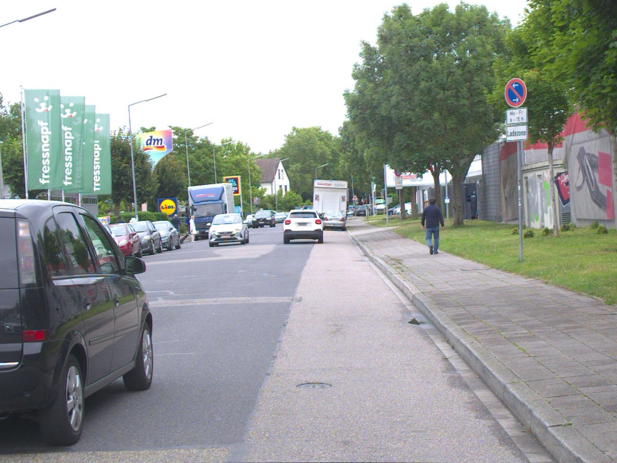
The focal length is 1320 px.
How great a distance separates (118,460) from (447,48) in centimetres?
5159

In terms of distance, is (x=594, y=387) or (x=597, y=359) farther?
(x=597, y=359)

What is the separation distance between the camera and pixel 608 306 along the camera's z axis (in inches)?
649

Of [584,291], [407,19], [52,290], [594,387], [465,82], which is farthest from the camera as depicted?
[407,19]

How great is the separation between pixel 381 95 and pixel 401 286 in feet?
110

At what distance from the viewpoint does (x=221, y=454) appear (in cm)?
832

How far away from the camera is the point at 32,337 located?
7.75 m

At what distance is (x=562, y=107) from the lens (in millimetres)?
37065

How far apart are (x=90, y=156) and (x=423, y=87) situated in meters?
14.8

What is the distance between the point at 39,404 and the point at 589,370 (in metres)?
5.03

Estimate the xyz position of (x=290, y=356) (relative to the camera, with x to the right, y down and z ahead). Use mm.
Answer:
(-186, 1279, 13666)

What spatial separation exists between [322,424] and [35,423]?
2153 mm

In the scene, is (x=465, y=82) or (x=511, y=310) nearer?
(x=511, y=310)

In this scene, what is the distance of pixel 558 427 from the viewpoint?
8.43 metres

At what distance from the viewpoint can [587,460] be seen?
292 inches

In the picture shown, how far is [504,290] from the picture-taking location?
68.2ft

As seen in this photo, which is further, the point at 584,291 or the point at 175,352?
the point at 584,291

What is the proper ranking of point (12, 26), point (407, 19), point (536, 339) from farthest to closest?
1. point (407, 19)
2. point (12, 26)
3. point (536, 339)

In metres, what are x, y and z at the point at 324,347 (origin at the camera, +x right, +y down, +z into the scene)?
(0.18, 1.27, 14.51)

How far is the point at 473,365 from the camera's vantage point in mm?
13006

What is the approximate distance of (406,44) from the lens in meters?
59.3

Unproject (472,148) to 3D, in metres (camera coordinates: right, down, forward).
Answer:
(7.80, -3.89, 62.52)

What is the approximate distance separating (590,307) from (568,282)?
4.05 m
